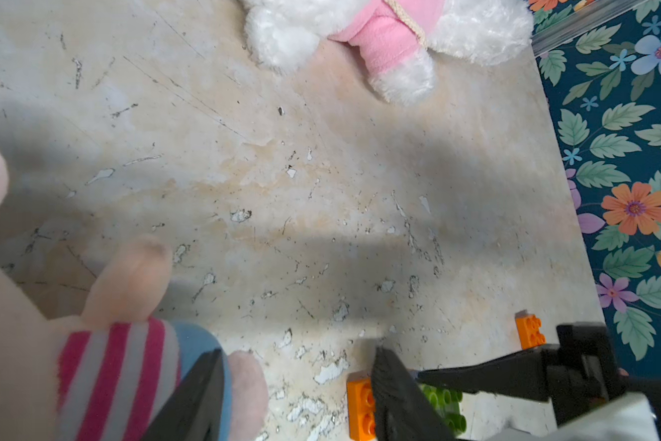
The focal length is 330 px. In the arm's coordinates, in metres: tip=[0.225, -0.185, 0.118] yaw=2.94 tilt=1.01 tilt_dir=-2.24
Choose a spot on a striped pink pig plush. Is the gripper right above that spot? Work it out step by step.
Striped pink pig plush: at (115, 374)
Where the gripper would land: (182, 348)
Error right in the picture ~ -0.040 m
Error up in the picture ~ -0.002 m
Picture right, in the arm's axes = (cos(yaw), sin(yaw)) = (cos(2.94), sin(2.94)) = (-0.980, 0.200)
Picture up, in the arm's axes = (-sin(yaw), cos(yaw)) = (-0.200, -0.980)
Move = error right * picture right + error up * picture up = -0.040 * (-0.980, 0.200) + (-0.002) * (-0.200, -0.980) = (0.040, -0.006) m
Goal = tip + move = (0.225, -0.185) + (0.040, -0.006) = (0.265, -0.191) m
Length of the move = sqrt(0.040**2 + (-0.006)**2) = 0.040 m
Lined up (within 0.02 m)? 0.040 >= 0.02, so no
